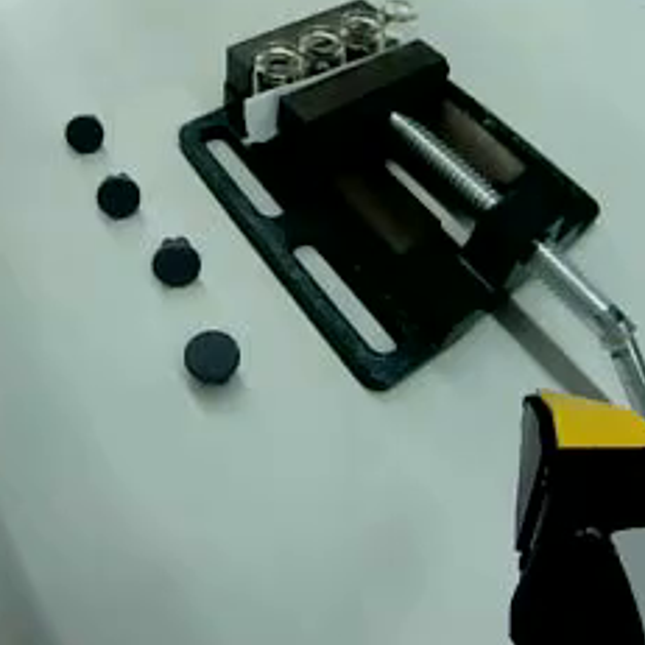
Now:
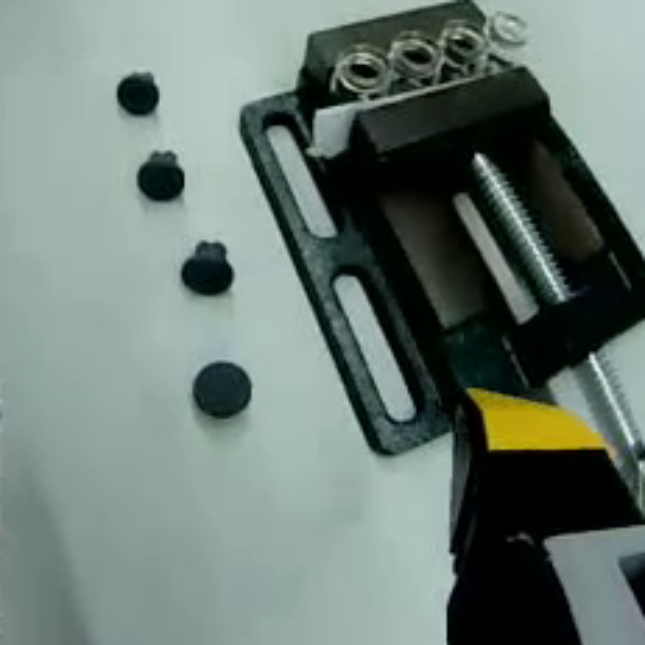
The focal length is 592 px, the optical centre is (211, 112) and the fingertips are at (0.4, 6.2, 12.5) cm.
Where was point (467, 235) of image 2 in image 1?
[400, 181]
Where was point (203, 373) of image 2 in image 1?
[191, 345]
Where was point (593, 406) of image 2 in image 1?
[556, 289]
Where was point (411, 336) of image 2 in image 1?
[373, 278]
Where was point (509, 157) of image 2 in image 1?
[423, 113]
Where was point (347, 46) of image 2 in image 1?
[262, 46]
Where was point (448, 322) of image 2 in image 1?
[401, 249]
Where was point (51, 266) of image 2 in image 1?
[30, 287]
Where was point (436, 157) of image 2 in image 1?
[360, 126]
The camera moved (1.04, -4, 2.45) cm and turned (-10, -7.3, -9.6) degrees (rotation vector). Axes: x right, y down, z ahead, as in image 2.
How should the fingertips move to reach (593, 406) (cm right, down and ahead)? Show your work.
In image 1: (556, 289)
Lens distortion: too large to triangulate
Estimated depth ≈ 14.2 cm
Right of the camera ≈ 12.1 cm
Down from the camera ≈ 9.3 cm
From the fingertips = (right, down, depth) - fingertips = (12.1, 9.3, 14.2) - (0.4, 6.2, 12.5) = (11.7, 3.1, 1.7) cm
Between the fingers? no
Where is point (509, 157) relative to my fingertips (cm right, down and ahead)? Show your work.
In image 1: (423, 113)
Lens distortion: significant, but it mostly cancels in the depth
Without the rotation = (423, 113) rotated by (10, 7.3, 9.6) degrees = (521, 51)
Shift in y = 51 - 157 = -106 px
Pixels from centre = 51 - 112 = -61 px
Depth = (focal length × move down - pixels from centre × move ahead) / shift = (592 × (-4) - (-61) × 2.45) / (-106) = (-2368 - (-149.45)) / (-106) = -2218.55 / (-106) = 20.9 cm
Right of the camera ≈ 11.6 cm
Down from the camera ≈ 1.7 cm
From the fingertips = (right, down, depth) - fingertips = (11.6, 1.7, 20.9) - (0.4, 6.2, 12.5) = (11.2, -4.5, 8.4) cm
Between the fingers? no
